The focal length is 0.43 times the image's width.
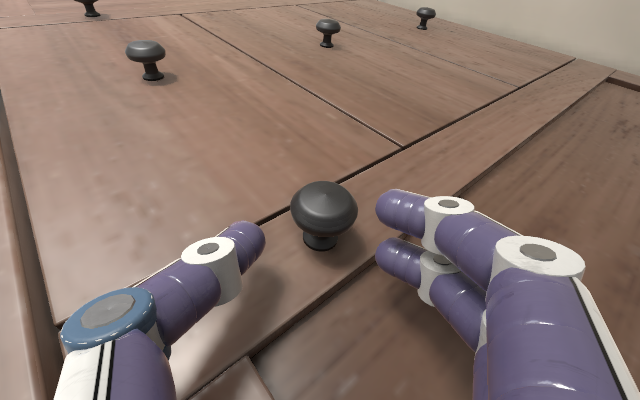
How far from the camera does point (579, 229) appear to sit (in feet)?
0.644

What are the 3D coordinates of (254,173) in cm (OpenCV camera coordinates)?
(-4.5, -1.8, 19.8)

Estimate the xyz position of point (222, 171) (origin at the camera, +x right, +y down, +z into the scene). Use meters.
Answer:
(-0.066, -0.019, 0.197)

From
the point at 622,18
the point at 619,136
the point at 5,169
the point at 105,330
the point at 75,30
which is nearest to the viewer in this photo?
the point at 105,330

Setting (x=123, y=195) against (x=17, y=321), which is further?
(x=123, y=195)

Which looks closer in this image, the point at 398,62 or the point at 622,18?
the point at 398,62

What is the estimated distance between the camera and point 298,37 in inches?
17.00

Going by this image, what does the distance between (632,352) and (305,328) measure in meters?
0.157

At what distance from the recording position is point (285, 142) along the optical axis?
0.750 feet

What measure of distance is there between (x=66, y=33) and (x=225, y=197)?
1.250 ft

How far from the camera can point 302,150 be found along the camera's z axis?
22.2 centimetres

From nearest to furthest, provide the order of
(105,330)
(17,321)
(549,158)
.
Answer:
(105,330)
(17,321)
(549,158)

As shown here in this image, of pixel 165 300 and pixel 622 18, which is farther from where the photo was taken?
pixel 622 18

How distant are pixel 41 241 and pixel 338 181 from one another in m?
0.167

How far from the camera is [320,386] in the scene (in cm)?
11.8

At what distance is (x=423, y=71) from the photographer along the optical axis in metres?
0.370

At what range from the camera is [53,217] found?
0.518 ft

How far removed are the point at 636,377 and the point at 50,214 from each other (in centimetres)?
30.1

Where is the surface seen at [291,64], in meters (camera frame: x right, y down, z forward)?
(-0.035, -0.164, 0.350)

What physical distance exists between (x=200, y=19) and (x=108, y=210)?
0.420m

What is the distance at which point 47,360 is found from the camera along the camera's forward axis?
0.105 metres

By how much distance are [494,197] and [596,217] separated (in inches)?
2.78

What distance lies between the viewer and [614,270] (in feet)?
0.568
